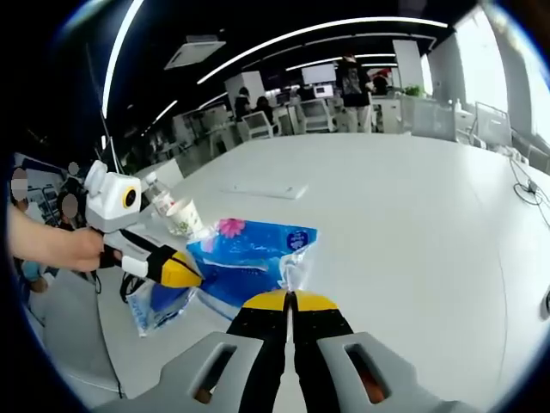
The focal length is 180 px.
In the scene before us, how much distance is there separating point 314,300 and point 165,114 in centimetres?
580.4

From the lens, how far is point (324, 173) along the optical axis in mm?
496

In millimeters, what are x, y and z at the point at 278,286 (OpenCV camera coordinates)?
(-6, 57, 128)

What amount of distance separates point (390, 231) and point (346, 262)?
0.328 ft

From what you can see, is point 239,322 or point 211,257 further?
point 211,257

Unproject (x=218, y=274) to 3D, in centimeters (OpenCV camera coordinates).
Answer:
(-6.7, 6.3, 16.2)

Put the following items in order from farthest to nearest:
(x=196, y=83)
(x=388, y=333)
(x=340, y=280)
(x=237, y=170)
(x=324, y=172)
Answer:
(x=196, y=83) → (x=237, y=170) → (x=324, y=172) → (x=340, y=280) → (x=388, y=333)

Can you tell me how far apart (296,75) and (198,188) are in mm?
3544

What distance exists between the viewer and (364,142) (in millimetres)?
654

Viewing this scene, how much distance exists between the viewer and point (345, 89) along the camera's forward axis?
2.01 m

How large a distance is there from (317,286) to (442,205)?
30.6 cm

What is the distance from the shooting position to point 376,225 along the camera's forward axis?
28.9cm

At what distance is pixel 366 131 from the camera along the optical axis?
225.0 centimetres

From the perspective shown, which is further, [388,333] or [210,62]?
[210,62]

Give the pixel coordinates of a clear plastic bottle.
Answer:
(157, 194)

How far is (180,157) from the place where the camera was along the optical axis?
421.3 centimetres

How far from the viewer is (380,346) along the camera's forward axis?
46 mm

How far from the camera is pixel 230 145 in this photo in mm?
4248
